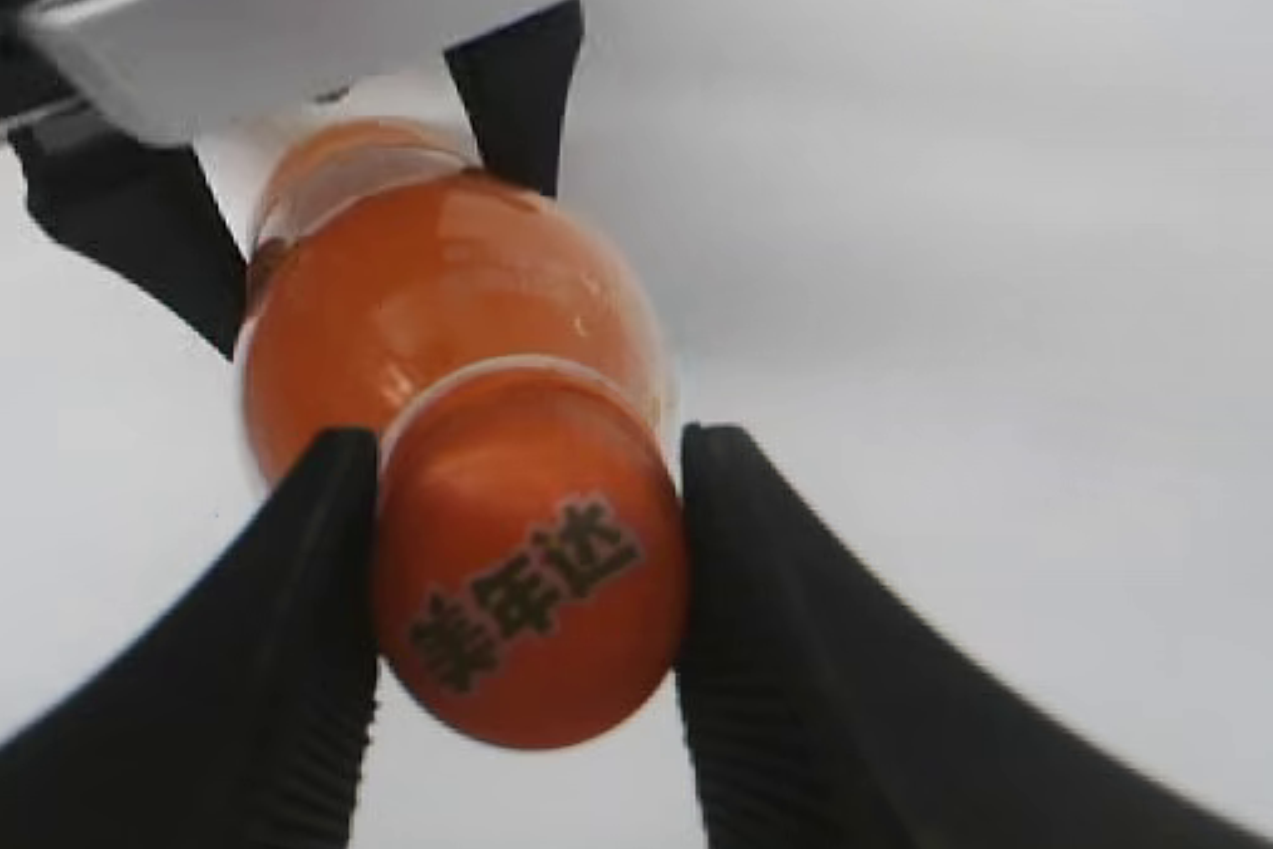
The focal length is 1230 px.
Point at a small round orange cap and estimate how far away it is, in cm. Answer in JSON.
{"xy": [531, 573], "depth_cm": 10.2}
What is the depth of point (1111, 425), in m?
0.394
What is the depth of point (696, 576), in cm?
10.6
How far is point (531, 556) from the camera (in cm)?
10.2
